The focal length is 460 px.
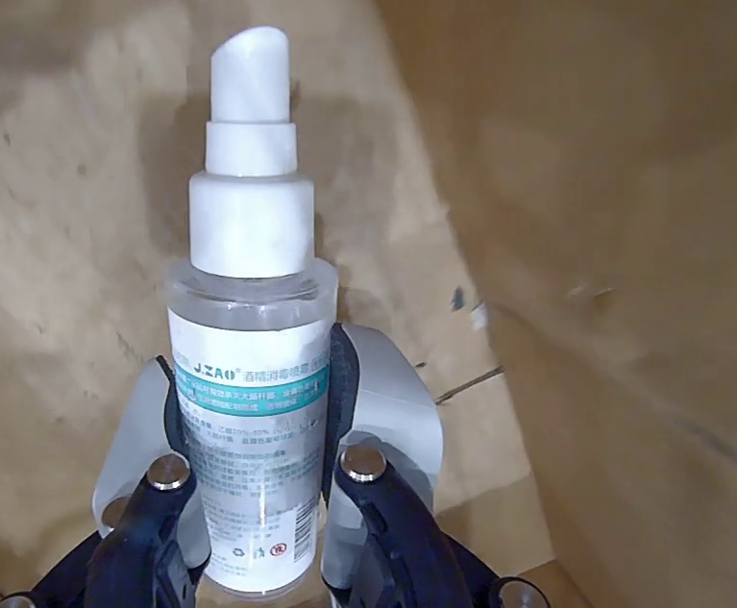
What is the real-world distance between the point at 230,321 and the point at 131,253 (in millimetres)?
63

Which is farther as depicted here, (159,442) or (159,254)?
(159,254)

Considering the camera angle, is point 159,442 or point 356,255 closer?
point 159,442

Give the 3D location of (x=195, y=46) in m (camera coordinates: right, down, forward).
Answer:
(-0.045, -0.066, 0.118)

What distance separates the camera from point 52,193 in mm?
120

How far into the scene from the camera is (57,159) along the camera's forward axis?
0.12 metres

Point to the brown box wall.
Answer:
(628, 146)

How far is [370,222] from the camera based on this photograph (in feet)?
0.47

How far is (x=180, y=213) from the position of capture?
13.1cm

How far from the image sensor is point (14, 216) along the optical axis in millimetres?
119

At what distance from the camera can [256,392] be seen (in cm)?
9.4

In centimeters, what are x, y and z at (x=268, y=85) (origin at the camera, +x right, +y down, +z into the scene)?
(-2.0, -4.1, 8.9)

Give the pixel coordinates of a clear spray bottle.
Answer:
(248, 320)

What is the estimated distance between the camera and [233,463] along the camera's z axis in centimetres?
9.9

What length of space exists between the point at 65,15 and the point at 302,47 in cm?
5.8

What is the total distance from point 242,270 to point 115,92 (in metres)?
0.07

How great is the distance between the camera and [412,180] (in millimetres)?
142

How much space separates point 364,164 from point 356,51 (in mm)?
29

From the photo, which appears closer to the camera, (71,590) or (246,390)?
(71,590)
